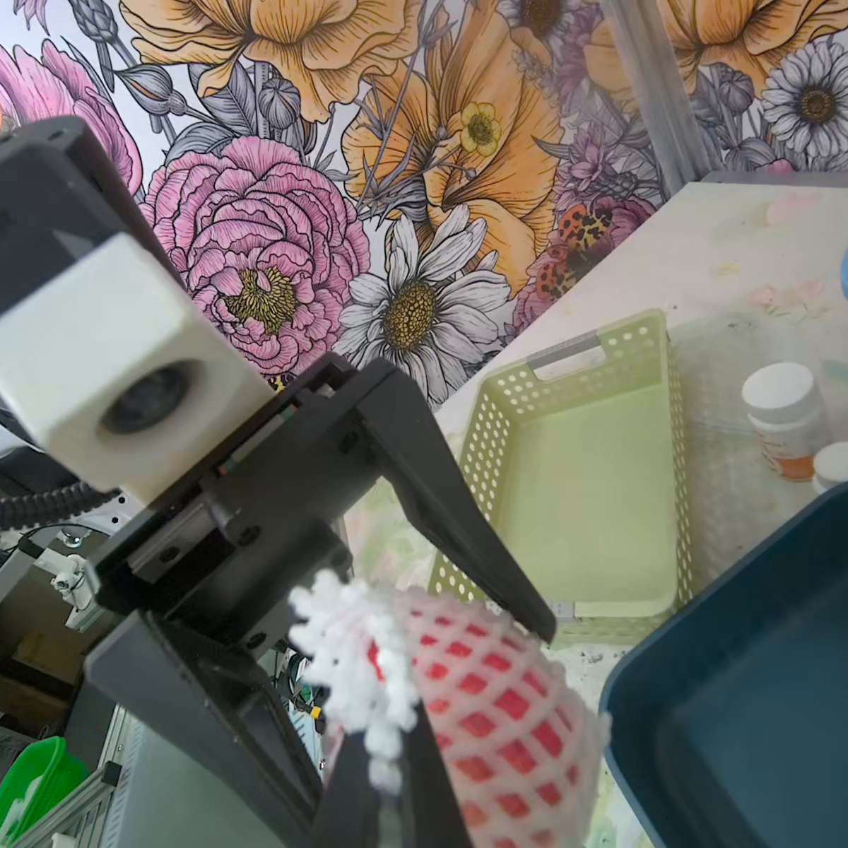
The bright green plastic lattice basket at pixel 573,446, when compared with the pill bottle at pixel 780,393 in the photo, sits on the left.
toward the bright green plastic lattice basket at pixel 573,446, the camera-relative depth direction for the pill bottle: farther
